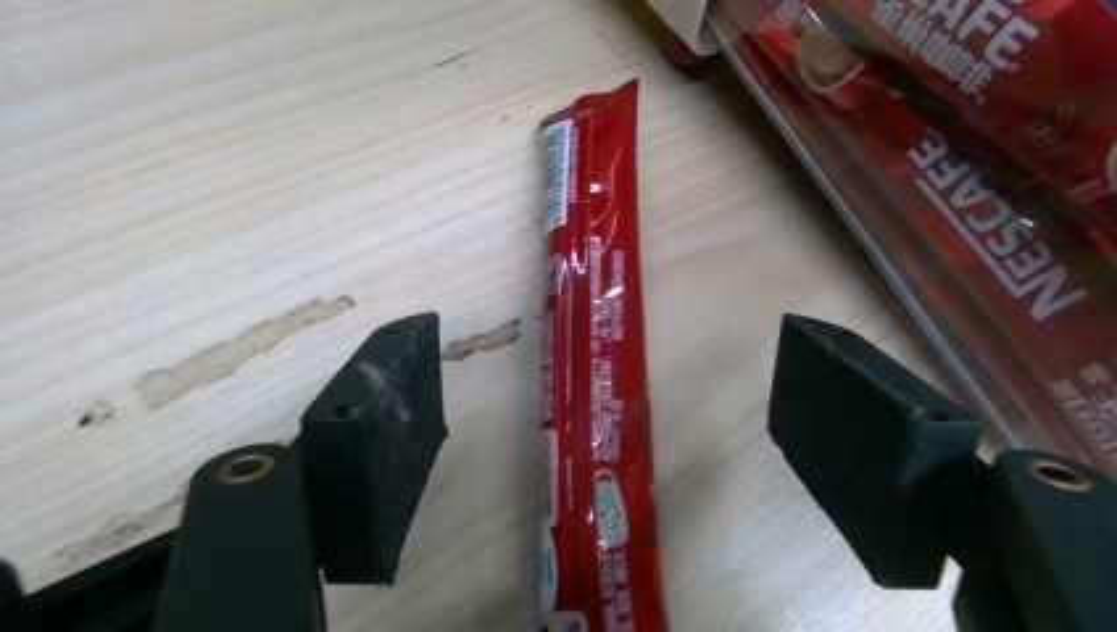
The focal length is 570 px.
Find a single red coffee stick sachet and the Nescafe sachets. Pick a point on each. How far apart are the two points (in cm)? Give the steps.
Single red coffee stick sachet: pixel (599, 356), depth ≈ 11.2 cm
Nescafe sachets: pixel (1015, 214), depth ≈ 10.1 cm
Difference in the image plane ≈ 7.8 cm
Depth difference = 11.2 - 10.1 = 1.1 cm
Distance = √(difference in the image plane² + depth difference²) = √(7.8² + 1.1²) = 7.9 cm
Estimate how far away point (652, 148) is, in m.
0.15
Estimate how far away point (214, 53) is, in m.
0.15
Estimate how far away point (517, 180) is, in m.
0.14
